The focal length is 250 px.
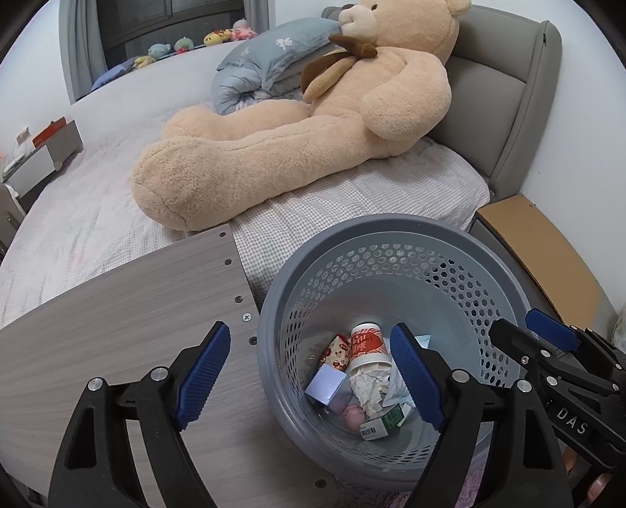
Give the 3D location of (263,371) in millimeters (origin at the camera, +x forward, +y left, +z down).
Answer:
(159, 35, 84)

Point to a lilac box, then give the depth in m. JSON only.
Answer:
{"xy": [325, 387], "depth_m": 0.245}

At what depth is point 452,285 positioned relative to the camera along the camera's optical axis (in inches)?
10.79

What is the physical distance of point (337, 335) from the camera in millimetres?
393

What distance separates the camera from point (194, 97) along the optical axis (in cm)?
122.0

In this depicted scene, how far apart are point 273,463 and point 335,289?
0.695ft

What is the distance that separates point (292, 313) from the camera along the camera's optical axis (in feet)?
0.743

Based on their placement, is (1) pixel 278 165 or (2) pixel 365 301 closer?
(2) pixel 365 301

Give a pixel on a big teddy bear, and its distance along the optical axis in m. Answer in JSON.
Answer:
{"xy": [290, 125], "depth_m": 0.480}

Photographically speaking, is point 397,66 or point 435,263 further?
point 397,66

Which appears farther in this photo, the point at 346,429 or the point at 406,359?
the point at 346,429

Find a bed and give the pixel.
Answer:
(90,201)

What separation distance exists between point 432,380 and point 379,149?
1.894ft

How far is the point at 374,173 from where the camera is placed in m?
0.572

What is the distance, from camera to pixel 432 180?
0.563 meters

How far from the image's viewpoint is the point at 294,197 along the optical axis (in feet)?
1.657

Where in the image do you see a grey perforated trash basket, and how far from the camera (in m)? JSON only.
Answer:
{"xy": [391, 233], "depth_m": 0.268}

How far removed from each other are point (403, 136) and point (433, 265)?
295 mm

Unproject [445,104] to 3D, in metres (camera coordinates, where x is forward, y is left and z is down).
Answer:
(0.405, -0.288, -0.328)

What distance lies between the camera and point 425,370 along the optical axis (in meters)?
0.077

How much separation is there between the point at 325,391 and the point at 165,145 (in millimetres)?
410
